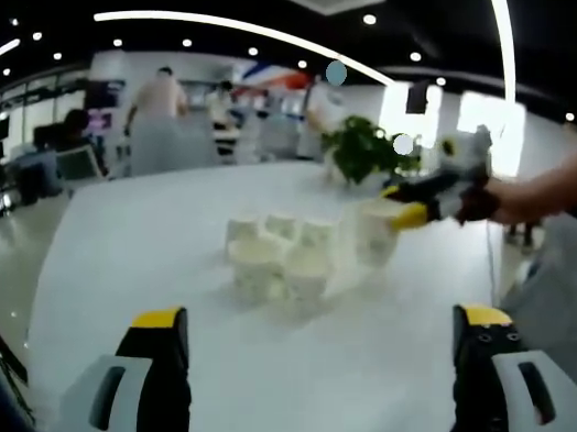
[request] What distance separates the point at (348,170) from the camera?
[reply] 0.842 m
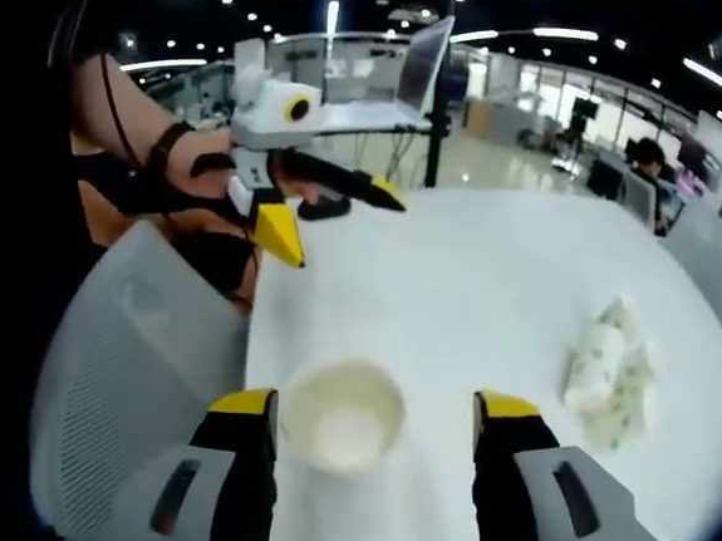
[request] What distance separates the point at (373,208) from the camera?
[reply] 0.491 m
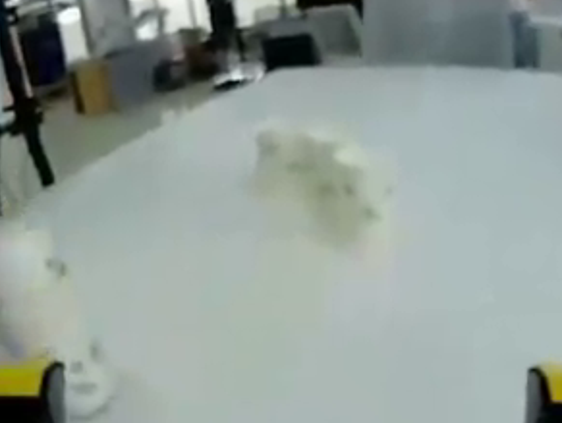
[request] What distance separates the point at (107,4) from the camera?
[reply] 5.072 m
